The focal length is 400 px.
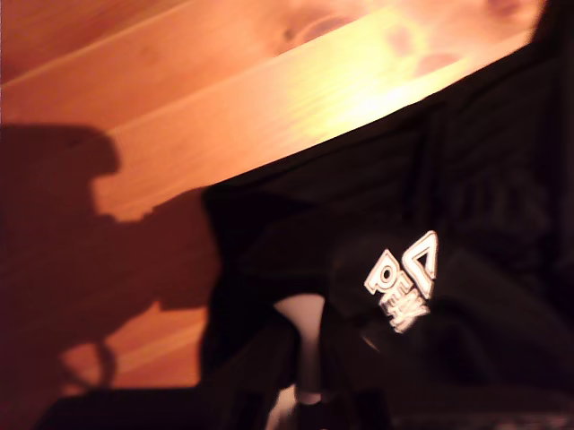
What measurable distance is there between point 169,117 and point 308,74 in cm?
8.9

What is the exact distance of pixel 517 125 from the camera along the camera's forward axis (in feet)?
0.855

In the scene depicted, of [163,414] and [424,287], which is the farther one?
[424,287]

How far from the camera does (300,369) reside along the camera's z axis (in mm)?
108

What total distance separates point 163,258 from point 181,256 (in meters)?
0.012

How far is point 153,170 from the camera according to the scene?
25.5cm

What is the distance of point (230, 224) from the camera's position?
266mm

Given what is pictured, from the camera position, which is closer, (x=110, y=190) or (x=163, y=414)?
(x=163, y=414)

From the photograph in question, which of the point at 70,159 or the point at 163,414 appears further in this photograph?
the point at 70,159

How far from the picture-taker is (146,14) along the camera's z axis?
0.776 ft

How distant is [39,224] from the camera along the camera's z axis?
10.09 inches

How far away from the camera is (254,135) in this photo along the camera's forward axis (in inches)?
10.05

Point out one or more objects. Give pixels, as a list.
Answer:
- white printed logo (404, 282)

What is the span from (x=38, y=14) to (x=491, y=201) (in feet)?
0.992

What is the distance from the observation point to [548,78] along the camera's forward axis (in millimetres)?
257

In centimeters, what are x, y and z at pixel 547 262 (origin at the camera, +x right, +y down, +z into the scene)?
(18.0, 2.9, 29.4)

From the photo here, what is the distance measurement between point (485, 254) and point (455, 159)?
0.076 metres

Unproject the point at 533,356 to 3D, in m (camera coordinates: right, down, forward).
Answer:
(0.175, 0.100, 0.302)
